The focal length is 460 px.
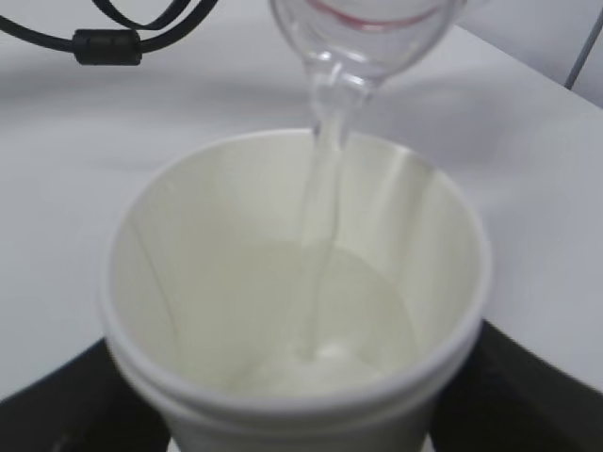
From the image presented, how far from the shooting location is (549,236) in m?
0.24

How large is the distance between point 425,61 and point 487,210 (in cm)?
18.1

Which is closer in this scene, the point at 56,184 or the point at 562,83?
the point at 56,184

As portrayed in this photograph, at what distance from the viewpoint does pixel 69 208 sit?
0.24 m

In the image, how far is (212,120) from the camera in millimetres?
312

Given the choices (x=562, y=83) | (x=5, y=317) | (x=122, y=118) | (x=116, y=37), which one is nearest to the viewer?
(x=5, y=317)

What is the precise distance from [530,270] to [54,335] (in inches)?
8.35

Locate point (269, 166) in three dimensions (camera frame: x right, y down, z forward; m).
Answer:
(-0.009, -0.011, 0.118)

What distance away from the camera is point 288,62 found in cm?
37.8

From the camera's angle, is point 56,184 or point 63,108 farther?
point 63,108

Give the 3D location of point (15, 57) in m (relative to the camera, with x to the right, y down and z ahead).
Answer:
(-0.229, -0.120, 0.370)

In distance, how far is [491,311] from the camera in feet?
0.67

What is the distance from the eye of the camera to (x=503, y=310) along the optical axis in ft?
0.67

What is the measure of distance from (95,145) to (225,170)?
20.6 cm

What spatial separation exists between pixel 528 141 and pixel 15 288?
30.0 cm

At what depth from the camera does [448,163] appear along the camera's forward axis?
0.929 ft

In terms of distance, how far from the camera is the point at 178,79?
353mm

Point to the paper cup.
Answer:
(171, 273)
